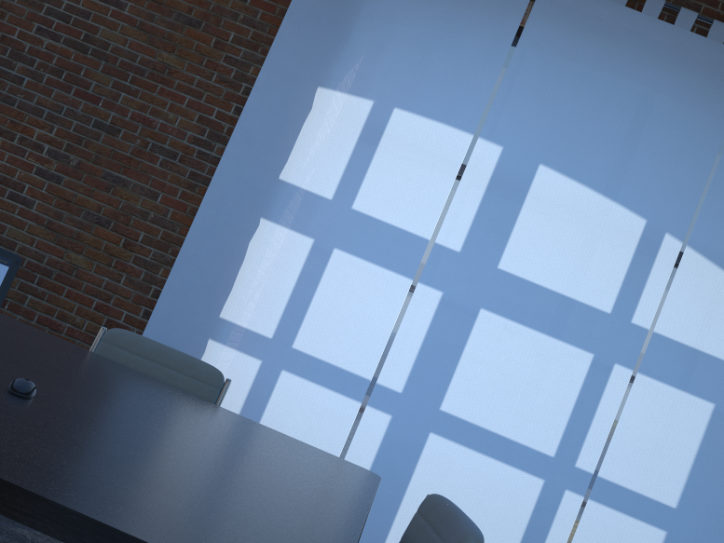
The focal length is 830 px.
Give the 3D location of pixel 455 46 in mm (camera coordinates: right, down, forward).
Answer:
(550, -1328, 4870)

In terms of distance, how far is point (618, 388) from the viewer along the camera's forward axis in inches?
180

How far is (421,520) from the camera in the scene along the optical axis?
7.39ft

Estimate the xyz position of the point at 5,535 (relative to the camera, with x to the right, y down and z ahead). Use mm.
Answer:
(-1400, 1037, 3300)

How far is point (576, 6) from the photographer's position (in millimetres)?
4849

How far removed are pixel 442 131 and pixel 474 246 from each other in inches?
27.5

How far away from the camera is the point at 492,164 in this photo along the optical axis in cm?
477

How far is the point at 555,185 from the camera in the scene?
15.5 feet

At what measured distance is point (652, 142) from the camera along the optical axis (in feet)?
15.5

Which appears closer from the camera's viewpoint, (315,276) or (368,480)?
(368,480)

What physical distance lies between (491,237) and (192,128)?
1894mm

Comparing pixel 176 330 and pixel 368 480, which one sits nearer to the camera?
pixel 368 480

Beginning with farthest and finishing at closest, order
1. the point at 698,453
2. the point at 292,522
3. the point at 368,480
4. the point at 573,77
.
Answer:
the point at 573,77 > the point at 698,453 > the point at 368,480 > the point at 292,522

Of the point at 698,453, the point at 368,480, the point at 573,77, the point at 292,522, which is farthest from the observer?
the point at 573,77

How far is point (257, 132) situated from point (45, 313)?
1629 millimetres

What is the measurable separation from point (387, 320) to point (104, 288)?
167 cm

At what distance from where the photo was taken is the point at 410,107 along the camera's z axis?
484 cm

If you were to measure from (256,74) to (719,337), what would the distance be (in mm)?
3104

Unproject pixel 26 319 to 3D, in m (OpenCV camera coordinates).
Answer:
(-1.95, 0.28, 4.92)

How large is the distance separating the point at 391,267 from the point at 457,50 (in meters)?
1.34

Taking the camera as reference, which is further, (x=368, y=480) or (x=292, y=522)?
(x=368, y=480)

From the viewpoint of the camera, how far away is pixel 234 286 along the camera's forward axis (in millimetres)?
4784

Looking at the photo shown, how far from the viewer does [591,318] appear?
462cm
